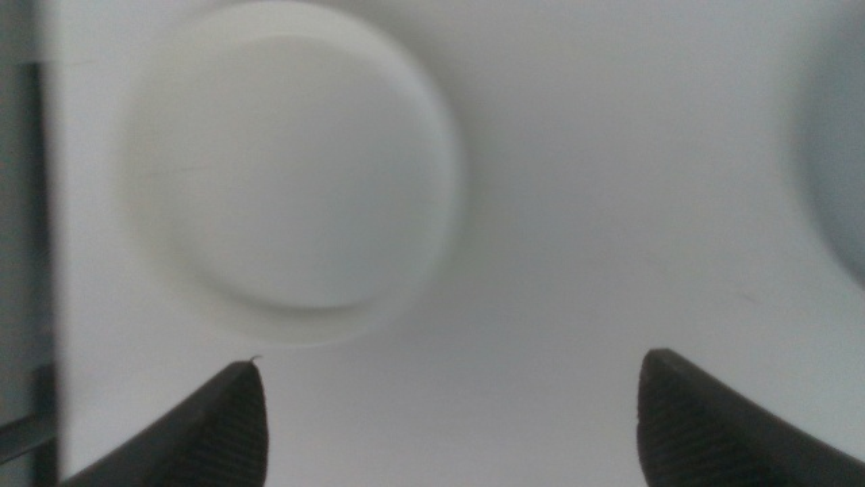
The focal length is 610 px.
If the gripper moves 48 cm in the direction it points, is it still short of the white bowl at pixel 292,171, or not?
no
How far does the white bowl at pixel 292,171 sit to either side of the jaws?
It comes to 8.2 cm left.
